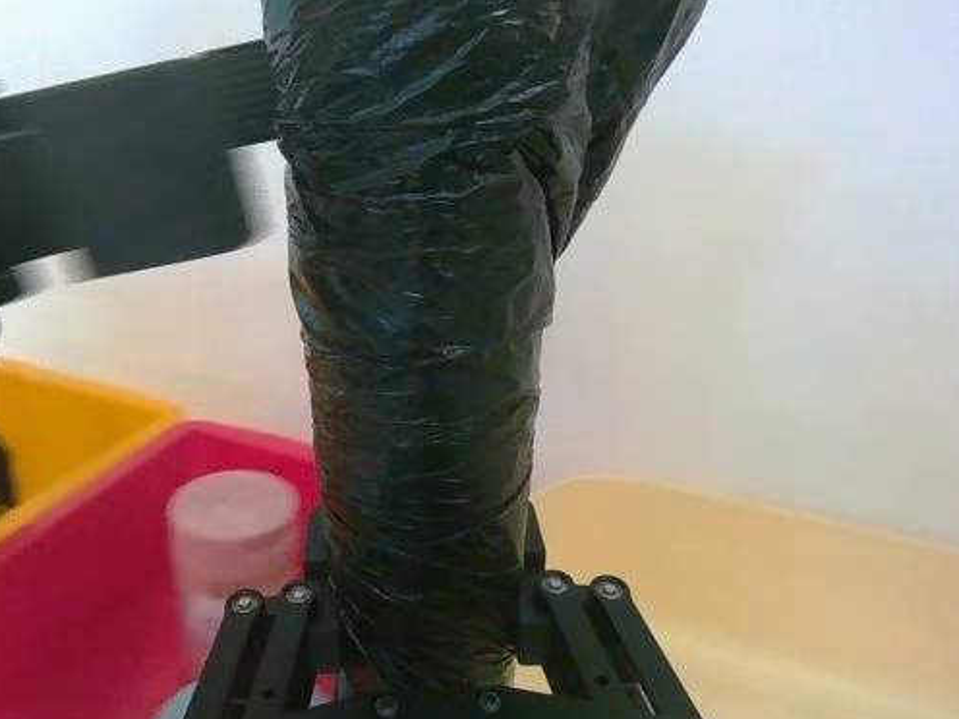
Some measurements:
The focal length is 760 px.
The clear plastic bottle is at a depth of 286 mm.
